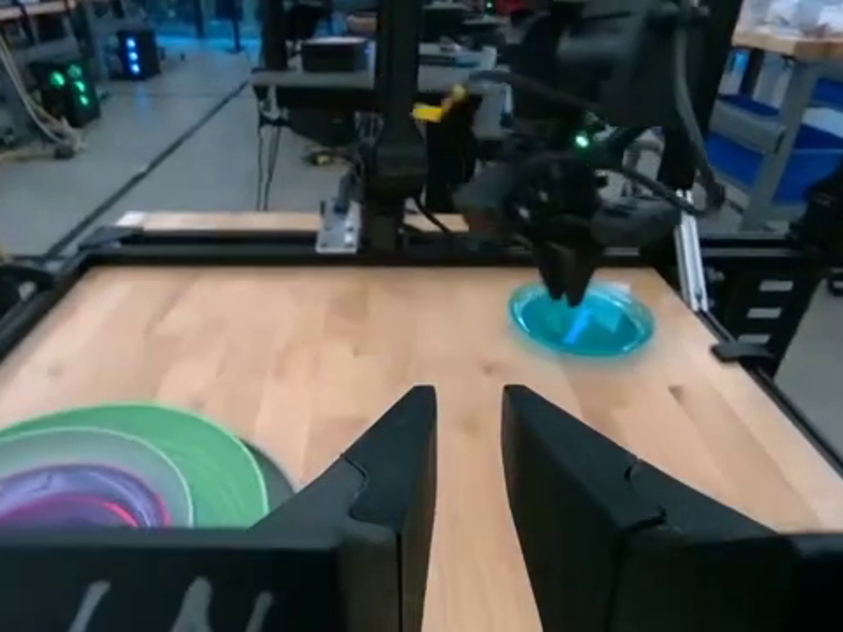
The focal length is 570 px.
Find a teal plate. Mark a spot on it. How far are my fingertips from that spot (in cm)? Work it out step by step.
Where the fingertips would meet: pixel (470, 420), depth ≈ 11.0 cm
Teal plate: pixel (601, 327), depth ≈ 61.9 cm
Forward = object depth − fingertip depth = 61.9 − 11.0 = 50.9 cm
Right of the fingertips ≈ 19.1 cm
Down from the fingertips ≈ -1.3 cm
Straight-line distance = √(forward² + right² + down²) = √(50.9² + 19.1² + (-1.3)²) = 54.4 cm
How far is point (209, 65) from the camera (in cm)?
624.0
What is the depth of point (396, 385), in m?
0.521
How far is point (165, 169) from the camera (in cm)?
361.5
